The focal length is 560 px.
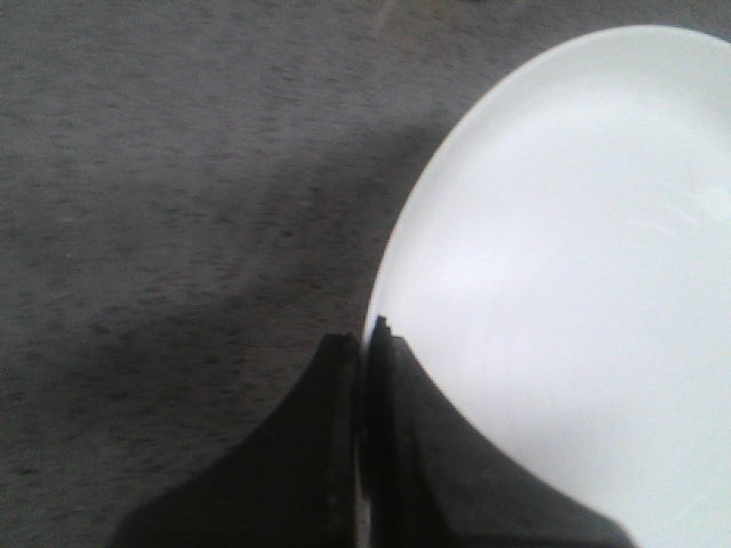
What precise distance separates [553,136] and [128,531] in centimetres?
15.6

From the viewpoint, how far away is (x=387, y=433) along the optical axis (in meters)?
0.09

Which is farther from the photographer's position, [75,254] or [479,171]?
[75,254]

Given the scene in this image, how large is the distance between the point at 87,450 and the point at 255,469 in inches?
6.02

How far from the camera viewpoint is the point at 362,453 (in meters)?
0.11

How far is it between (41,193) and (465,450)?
0.19 meters

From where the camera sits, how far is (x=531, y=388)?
171 mm

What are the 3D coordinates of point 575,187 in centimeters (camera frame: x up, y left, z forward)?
(1.9, -6.5, 17.6)

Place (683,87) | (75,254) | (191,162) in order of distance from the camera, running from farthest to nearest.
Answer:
(191,162)
(75,254)
(683,87)

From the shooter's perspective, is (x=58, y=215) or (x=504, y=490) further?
(x=58, y=215)

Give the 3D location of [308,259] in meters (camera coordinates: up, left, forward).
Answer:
(-0.004, 0.023, 0.223)

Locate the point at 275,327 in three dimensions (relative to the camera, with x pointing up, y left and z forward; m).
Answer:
(-0.030, 0.034, 0.213)

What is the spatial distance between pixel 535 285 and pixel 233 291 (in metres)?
0.11

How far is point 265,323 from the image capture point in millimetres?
213

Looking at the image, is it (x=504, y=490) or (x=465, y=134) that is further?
(x=465, y=134)

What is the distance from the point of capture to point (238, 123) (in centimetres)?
23.5

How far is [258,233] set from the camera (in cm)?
22.3

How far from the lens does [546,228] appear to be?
173 millimetres

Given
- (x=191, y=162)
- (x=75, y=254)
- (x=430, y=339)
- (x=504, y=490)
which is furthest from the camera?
(x=191, y=162)

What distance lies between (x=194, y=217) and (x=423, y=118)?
114mm

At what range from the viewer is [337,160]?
9.55 inches

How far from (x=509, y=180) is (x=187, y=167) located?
5.05 inches

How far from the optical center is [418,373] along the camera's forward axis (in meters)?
0.10
